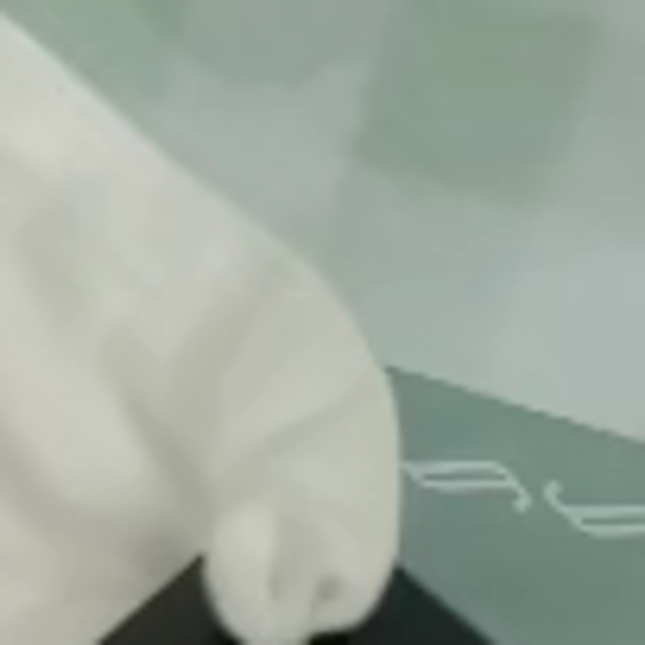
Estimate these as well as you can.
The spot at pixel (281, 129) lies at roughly 0.292 m from the camera.
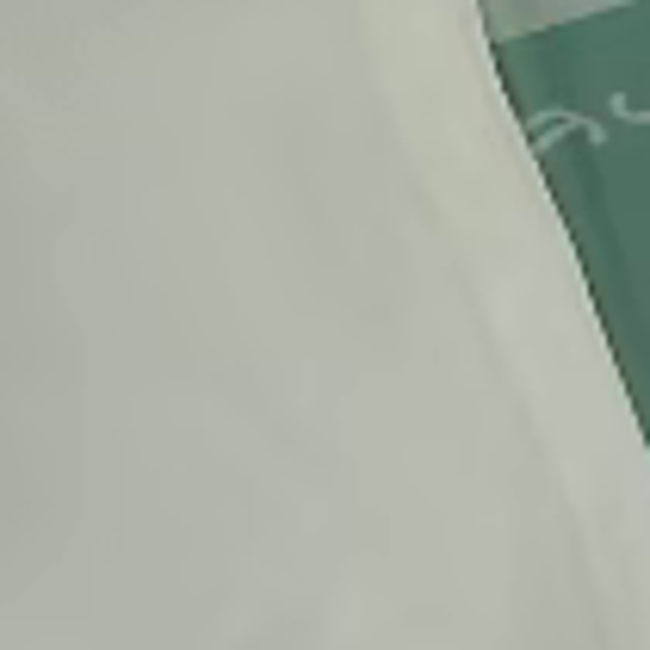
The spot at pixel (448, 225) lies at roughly 0.303 m from the camera.
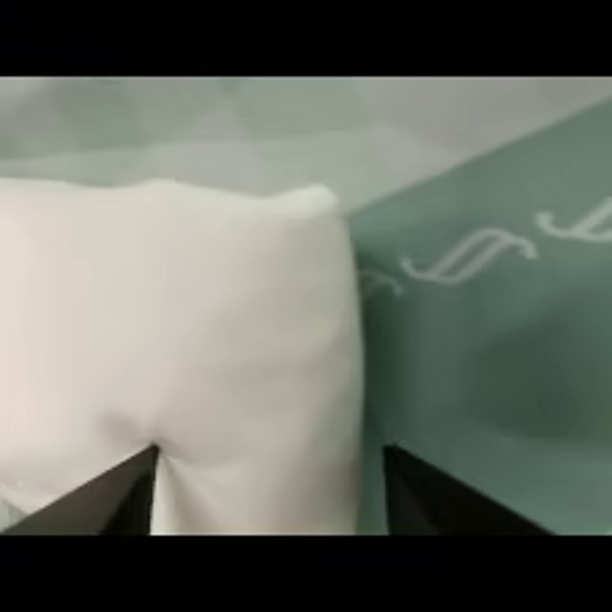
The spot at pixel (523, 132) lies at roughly 0.122 m from the camera.
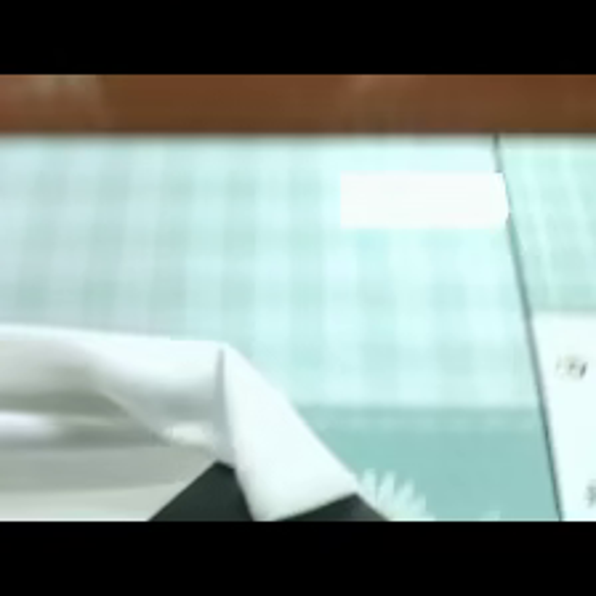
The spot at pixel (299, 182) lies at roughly 0.753 m from the camera.
